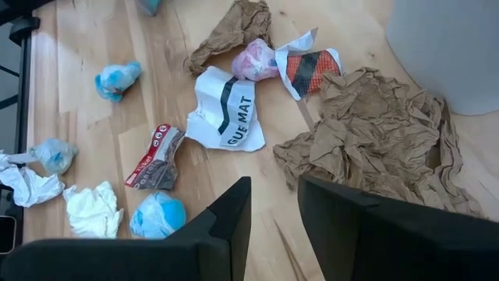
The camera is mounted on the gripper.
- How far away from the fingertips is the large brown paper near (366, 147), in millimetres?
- 171 millimetres from the fingertips.
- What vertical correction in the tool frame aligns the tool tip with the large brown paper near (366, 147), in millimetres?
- It's 34 millimetres down.
